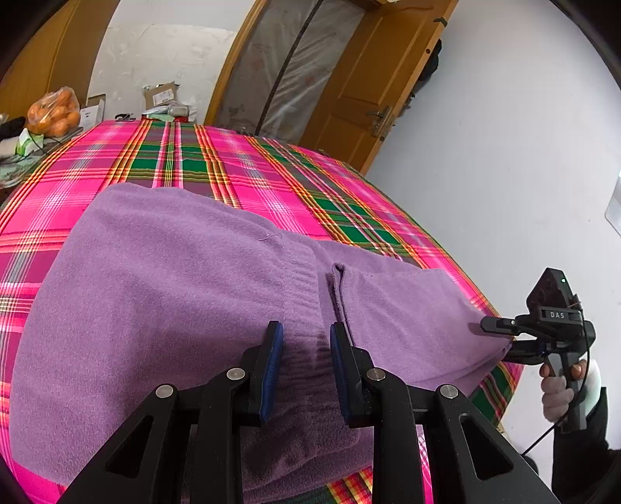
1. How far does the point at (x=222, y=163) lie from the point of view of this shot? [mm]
326
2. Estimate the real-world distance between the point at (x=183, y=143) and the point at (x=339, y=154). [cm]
113.0
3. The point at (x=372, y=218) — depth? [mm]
403
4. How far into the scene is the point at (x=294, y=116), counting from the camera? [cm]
173.9
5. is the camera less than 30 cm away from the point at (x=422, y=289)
yes
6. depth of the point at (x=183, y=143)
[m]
0.352
